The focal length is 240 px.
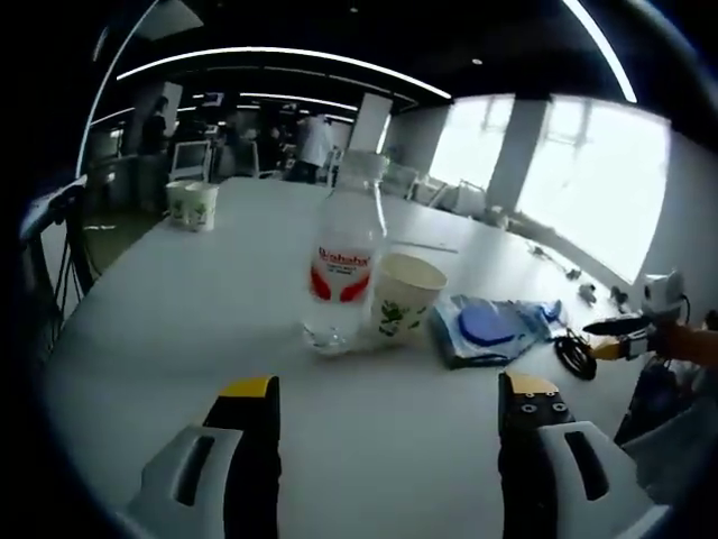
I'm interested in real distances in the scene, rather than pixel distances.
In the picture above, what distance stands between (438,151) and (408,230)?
4237mm

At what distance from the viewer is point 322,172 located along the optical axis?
2739mm

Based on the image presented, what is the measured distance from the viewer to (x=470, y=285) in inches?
17.73

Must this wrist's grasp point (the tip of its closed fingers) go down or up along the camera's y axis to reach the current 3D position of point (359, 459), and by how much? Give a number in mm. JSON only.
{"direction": "down", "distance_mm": 78}

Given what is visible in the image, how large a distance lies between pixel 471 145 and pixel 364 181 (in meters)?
4.070

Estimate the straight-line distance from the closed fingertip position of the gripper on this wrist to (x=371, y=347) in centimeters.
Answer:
11.6

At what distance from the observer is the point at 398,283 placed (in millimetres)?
208

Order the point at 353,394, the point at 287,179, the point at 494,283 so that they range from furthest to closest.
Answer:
the point at 287,179
the point at 494,283
the point at 353,394

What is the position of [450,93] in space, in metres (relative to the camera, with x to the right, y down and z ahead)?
(1.330, -3.485, 3.426)

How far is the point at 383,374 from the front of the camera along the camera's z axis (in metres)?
0.210

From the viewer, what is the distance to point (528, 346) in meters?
0.301

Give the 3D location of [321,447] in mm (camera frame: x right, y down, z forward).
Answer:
(-42, 120, 132)

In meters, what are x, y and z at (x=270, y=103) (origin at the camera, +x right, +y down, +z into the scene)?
(-1.466, -2.296, 2.305)

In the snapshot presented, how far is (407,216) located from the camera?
848 mm

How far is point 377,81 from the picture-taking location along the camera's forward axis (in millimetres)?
3716

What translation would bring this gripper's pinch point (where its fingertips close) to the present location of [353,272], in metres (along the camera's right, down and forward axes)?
(-0.017, -0.053, 0.050)

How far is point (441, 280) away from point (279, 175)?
268.1 cm

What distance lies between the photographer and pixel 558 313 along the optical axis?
15.78 inches

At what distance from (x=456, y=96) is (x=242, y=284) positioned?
493.5 centimetres

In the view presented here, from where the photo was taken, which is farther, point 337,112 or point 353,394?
point 337,112

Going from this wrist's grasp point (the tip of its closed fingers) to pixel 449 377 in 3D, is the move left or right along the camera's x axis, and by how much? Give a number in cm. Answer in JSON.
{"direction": "right", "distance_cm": 7.4}

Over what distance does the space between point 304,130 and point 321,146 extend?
284 millimetres

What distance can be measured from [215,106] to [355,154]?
3.500 m

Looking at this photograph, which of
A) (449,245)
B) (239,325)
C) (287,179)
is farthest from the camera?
(287,179)

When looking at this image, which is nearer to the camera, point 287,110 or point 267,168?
point 267,168

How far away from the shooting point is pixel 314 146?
2.287 m
